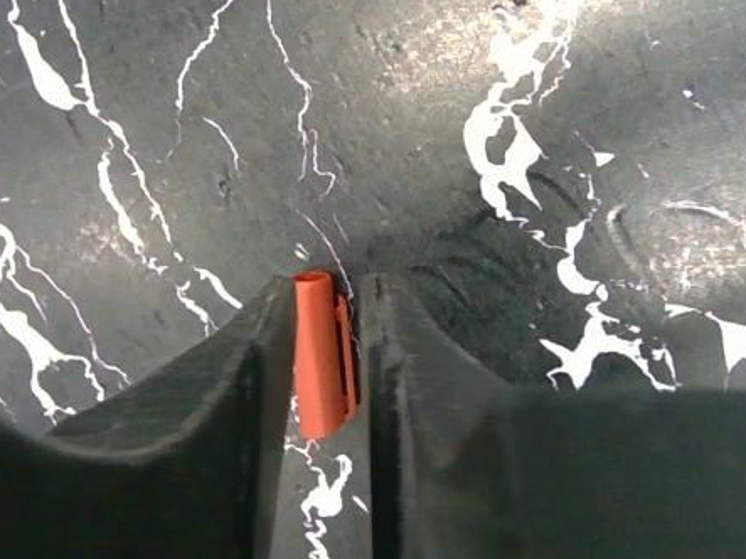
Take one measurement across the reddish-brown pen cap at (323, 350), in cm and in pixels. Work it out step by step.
Physical size ≈ 4.1 cm
Edge pixels: (318, 272), (329, 435)
Apparent size = √((329 - 318)² + (435 - 272)²) = 163 px
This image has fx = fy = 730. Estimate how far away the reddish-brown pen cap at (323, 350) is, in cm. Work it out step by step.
Distance from the camera = focal length · physical size / apparent size = 730 · 4.1 / 163 = 18.4 cm
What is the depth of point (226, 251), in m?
0.194
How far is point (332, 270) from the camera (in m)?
0.187
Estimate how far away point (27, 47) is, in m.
0.199
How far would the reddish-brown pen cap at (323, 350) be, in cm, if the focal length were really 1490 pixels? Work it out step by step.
Distance from the camera = focal length · physical size / apparent size = 1490 · 4.1 / 163 = 37.5 cm
